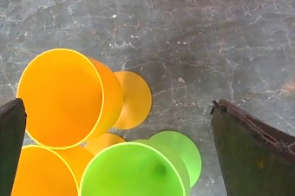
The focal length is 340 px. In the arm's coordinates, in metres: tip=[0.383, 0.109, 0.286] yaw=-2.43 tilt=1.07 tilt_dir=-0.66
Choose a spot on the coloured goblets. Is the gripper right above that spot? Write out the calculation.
Coloured goblets: at (117, 111)
Where the gripper would land: (194, 117)
Offset right in the image ≈ -0.056 m
Offset up in the image ≈ 0.004 m
Image right, in the arm's axes = (cos(yaw), sin(yaw)) = (cos(-2.43), sin(-2.43)) = (-0.757, -0.653)
Image up, in the arm's axes = (-sin(yaw), cos(yaw)) = (0.653, -0.757)
Move = offset right * image right + offset up * image up = -0.056 * (-0.757, -0.653) + 0.004 * (0.653, -0.757) = (0.045, 0.034) m
New position = tip + move = (0.383, 0.109) + (0.045, 0.034) = (0.428, 0.143) m
Distance to move = sqrt(0.045^2 + 0.034^2) = 0.056 m
Lined up (within 0.02 m)? 0.056 >= 0.02, so no
